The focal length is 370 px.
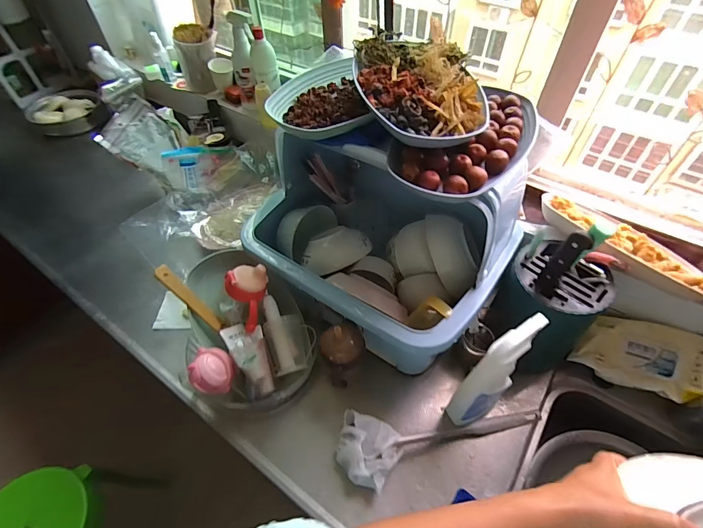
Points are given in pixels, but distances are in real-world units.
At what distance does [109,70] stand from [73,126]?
0.29m

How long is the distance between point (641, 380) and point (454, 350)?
1.100 ft

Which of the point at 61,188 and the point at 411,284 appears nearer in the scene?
the point at 411,284

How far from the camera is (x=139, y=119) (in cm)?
95.6

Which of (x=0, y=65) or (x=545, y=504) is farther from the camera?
(x=0, y=65)

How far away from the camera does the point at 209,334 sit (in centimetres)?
65.8

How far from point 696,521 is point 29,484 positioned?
46.48 inches

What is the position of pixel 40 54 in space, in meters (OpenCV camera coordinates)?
(-1.085, -0.730, 1.281)

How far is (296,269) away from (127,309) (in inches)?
16.52

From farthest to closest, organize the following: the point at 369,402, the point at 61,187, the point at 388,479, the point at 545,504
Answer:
1. the point at 61,187
2. the point at 369,402
3. the point at 388,479
4. the point at 545,504

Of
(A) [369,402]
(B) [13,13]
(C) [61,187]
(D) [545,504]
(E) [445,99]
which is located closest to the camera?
(D) [545,504]

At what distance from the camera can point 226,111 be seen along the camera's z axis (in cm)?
102.7

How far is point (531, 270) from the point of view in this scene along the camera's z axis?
1.966 feet

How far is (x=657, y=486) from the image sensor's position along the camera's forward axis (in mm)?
387

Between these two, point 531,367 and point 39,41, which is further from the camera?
point 39,41

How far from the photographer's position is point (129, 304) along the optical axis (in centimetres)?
80.3

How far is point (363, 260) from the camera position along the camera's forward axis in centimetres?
72.9

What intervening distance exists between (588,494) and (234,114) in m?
1.08

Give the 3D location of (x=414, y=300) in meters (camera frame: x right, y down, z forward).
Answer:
(0.120, 0.070, 0.701)

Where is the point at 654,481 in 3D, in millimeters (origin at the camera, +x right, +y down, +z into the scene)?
(321, 231, 389)

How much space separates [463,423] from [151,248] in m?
0.77

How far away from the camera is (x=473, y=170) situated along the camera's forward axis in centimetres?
47.6

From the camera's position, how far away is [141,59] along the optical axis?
1.23m
